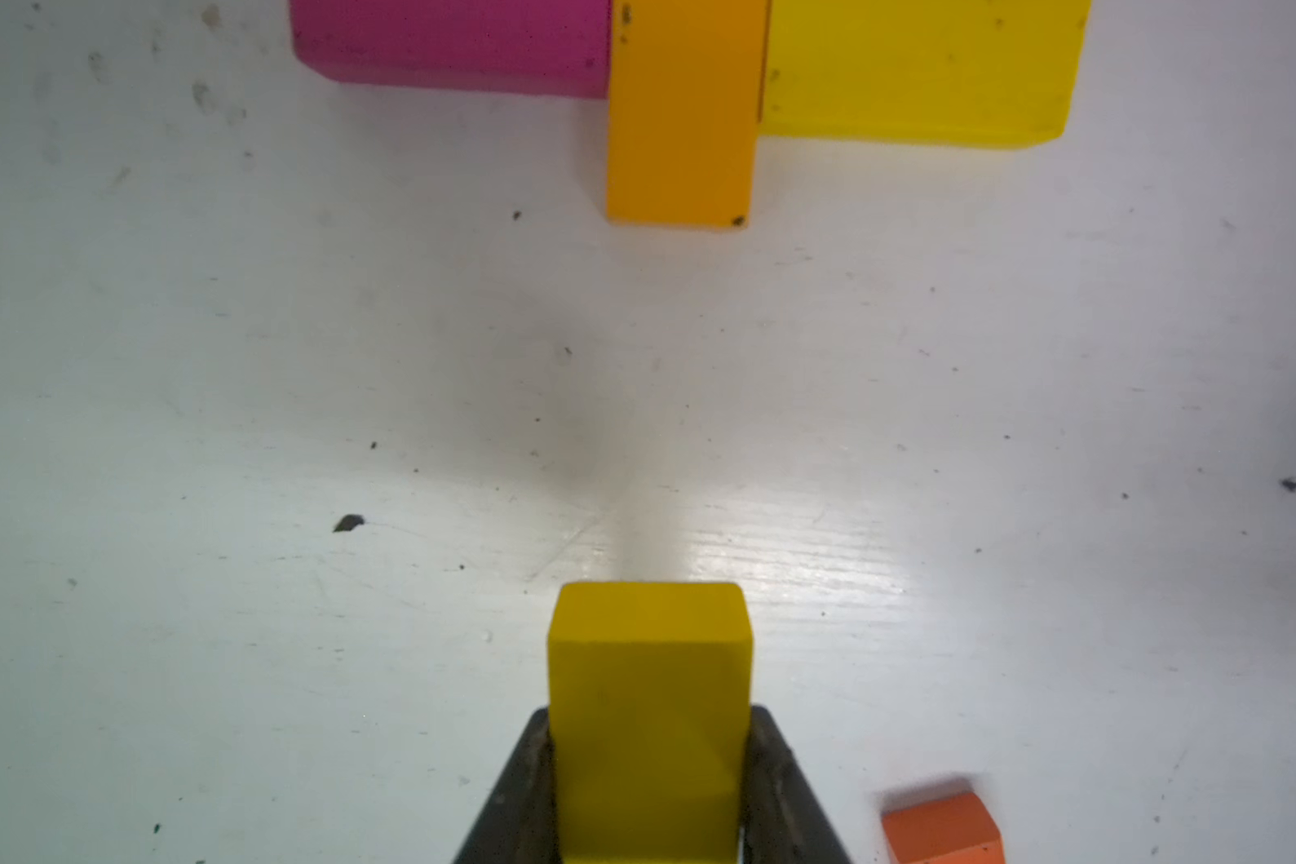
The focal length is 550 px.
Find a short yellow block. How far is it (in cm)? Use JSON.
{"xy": [648, 646], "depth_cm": 7.8}
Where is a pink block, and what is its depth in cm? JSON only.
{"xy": [426, 14], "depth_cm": 10.3}
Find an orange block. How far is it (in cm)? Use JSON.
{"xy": [948, 853], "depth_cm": 15.2}
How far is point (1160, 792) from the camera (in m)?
0.165
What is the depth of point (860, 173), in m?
0.122
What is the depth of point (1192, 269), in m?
0.127
